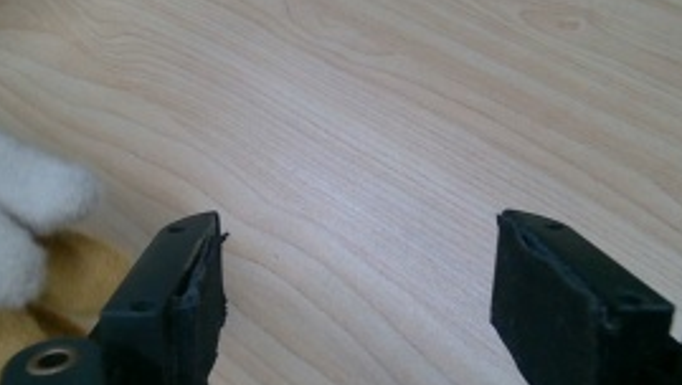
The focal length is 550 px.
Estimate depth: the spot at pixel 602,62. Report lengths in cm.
I'd estimate 25.7 cm.
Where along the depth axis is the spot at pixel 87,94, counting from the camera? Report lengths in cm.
Looks like 28.3 cm.
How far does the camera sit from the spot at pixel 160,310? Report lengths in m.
Maybe 0.068 m.
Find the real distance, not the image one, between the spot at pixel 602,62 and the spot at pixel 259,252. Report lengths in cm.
That's roughly 17.6 cm.
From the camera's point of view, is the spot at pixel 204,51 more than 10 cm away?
yes
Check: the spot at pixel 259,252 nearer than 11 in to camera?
yes
